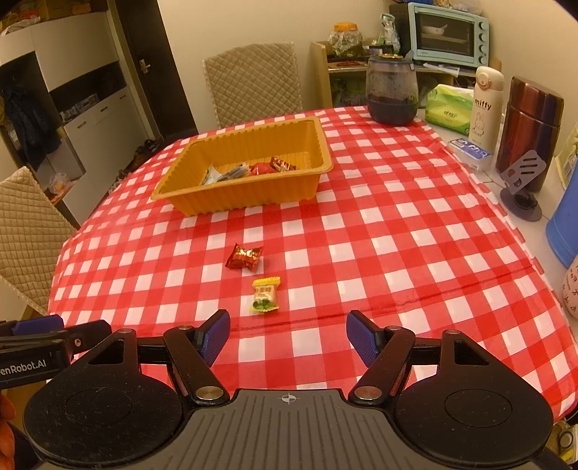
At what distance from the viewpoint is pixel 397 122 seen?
534 mm

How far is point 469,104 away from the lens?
44.9cm

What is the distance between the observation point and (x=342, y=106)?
46.32 inches

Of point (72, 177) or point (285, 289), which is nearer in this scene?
point (285, 289)

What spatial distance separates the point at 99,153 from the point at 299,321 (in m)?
2.649

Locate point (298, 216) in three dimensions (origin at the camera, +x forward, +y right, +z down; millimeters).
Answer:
(381, 14, -48)

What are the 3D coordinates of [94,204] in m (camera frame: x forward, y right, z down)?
(1.937, -1.736, -0.408)

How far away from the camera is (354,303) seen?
0.275 meters

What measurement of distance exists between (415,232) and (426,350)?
278 millimetres

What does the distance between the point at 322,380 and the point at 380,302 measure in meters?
0.103

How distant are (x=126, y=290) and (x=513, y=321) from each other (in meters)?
0.502

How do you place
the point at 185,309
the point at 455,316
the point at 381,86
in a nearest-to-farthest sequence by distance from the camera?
the point at 455,316 < the point at 185,309 < the point at 381,86

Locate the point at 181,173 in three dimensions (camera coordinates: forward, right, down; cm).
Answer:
(45.0, -19.5, -13.9)

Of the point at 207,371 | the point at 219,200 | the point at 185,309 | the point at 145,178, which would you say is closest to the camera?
the point at 207,371

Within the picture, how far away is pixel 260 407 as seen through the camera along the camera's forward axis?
0.053m

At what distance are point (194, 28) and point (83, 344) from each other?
1542 millimetres

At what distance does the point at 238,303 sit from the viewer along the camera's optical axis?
11.76 inches

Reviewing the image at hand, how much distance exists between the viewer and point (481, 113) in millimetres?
383

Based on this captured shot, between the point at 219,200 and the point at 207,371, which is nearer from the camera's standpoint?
the point at 207,371

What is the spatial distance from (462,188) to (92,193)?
8.475 feet

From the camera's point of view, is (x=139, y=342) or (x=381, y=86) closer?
(x=139, y=342)

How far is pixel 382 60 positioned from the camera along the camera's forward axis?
0.457m

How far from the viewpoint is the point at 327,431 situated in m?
0.046
